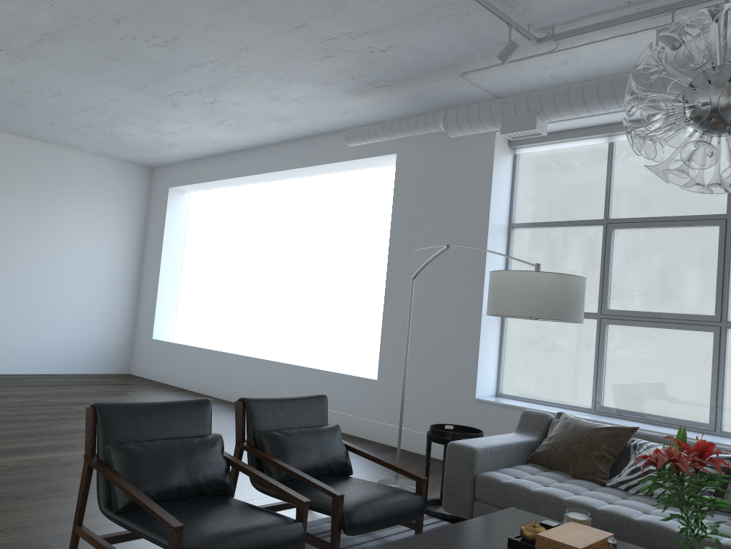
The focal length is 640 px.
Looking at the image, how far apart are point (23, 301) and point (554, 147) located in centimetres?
725

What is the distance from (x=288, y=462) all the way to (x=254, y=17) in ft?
9.93

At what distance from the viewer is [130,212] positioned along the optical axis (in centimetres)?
985

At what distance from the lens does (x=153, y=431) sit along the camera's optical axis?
3.13 m

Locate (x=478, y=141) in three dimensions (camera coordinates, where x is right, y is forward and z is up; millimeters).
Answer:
(1021, 5785, 1201)

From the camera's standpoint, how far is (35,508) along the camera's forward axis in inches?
138

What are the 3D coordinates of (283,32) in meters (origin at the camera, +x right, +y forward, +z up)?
(-0.60, 4.68, 1.77)

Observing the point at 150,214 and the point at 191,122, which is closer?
the point at 191,122

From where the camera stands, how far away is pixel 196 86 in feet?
19.9

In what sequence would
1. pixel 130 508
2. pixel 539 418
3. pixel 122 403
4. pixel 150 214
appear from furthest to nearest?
pixel 150 214 → pixel 539 418 → pixel 122 403 → pixel 130 508

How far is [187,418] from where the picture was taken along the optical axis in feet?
10.8

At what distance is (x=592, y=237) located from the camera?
16889 mm

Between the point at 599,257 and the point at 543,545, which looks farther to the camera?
the point at 599,257

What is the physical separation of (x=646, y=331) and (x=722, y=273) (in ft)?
44.7

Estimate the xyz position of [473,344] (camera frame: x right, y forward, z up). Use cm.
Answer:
(95, 558, -61)

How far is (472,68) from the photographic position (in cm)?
505

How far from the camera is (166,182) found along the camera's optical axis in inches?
383

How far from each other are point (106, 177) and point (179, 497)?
302 inches

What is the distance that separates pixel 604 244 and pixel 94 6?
4.26m

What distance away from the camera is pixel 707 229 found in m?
18.1

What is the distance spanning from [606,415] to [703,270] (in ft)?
48.8

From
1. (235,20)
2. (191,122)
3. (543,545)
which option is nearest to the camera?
(543,545)

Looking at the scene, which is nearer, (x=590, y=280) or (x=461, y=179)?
(x=461, y=179)
